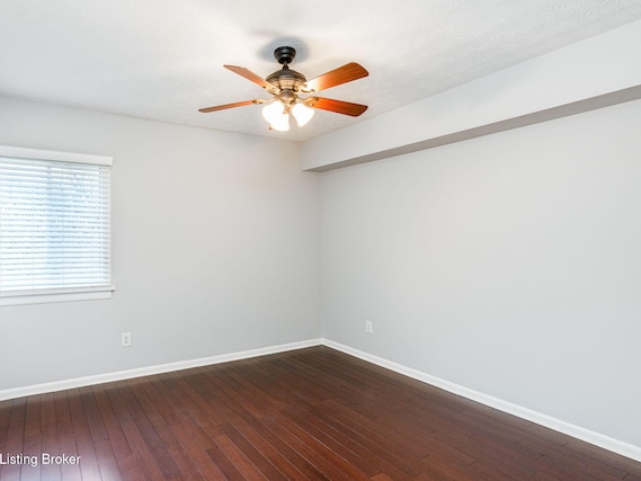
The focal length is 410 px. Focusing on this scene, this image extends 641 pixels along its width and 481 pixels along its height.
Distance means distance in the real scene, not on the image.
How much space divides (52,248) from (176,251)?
107 centimetres

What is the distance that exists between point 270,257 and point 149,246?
1.39 m

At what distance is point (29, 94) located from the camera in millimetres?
3293

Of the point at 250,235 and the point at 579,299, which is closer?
the point at 579,299

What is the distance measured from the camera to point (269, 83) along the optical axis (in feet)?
8.33

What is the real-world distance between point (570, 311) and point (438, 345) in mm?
1218

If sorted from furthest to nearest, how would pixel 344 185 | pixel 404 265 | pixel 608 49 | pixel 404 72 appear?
1. pixel 344 185
2. pixel 404 265
3. pixel 404 72
4. pixel 608 49

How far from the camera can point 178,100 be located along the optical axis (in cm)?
348

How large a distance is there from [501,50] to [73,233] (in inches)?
146

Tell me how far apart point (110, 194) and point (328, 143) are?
7.56 feet

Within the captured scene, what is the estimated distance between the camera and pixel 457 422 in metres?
3.03

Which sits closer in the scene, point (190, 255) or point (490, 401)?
point (490, 401)

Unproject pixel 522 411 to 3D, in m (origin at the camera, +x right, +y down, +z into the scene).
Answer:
(1.53, 1.30, 3.12)

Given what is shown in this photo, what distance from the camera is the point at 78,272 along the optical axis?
12.0ft

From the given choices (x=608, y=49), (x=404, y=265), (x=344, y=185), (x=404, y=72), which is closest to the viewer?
(x=608, y=49)

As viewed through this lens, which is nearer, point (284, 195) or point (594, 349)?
point (594, 349)

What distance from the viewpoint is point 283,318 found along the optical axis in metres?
4.93

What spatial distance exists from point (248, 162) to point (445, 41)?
8.85 feet

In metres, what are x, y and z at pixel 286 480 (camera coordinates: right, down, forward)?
(-0.19, 1.35, 2.29)

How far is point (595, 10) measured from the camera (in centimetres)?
218

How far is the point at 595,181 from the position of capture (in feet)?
8.98

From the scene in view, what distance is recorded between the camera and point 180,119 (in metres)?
4.02

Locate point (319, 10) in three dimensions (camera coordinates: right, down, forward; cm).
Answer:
(-1, -120, 214)
